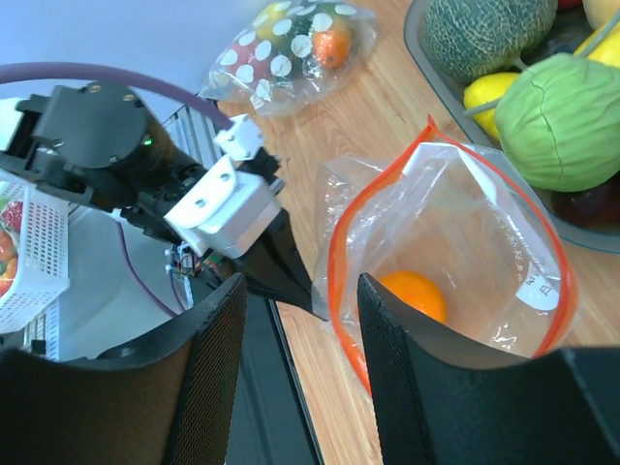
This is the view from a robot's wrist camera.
Operator: Which is nearest the camera out of the point at (356,433) and the point at (56,322)?
Robot: The point at (356,433).
Operator: Which is nearest the camera out of the point at (211,397) and the point at (62,214)?
Robot: The point at (211,397).
Operator: Which is nearest the camera out of the point at (79,74) and the point at (368,443)?
Robot: The point at (79,74).
Operator: Can you measure the point at (56,322) to the point at (211,397)? In centimeters, please.
Robot: 81.9 cm.
Operator: In this picture, how far from the camera is the point at (112,287)? In centimeters, please.
Robot: 68.0 cm.
Operator: How far is the point at (368,443) from the point at (62,214)? In centimeters, please.
Robot: 79.0 cm.
